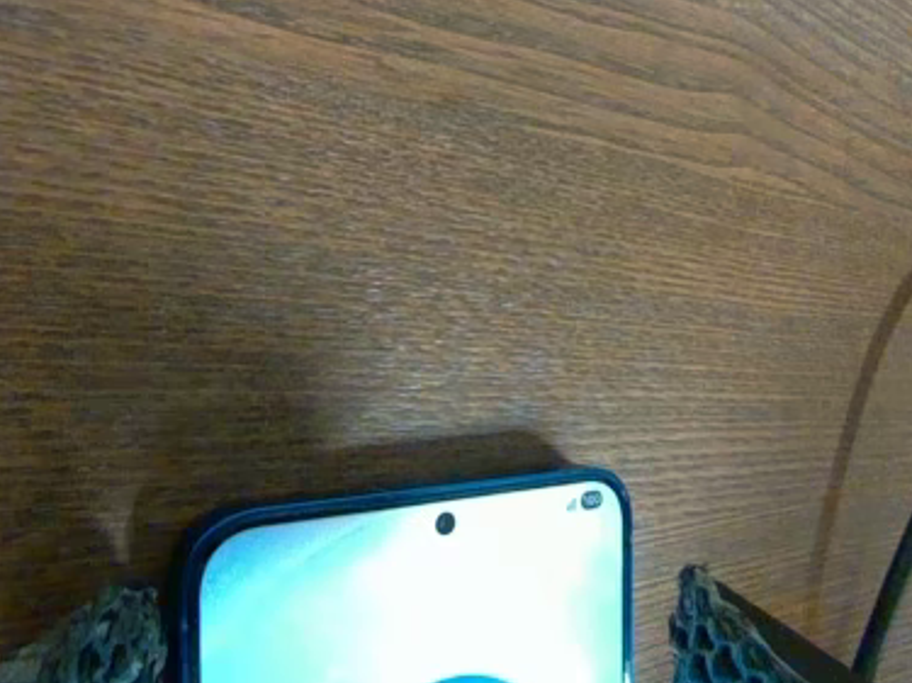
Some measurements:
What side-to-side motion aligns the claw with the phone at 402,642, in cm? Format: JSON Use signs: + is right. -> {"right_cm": -0.2}
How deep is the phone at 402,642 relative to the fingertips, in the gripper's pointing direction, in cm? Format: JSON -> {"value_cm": 1.2}
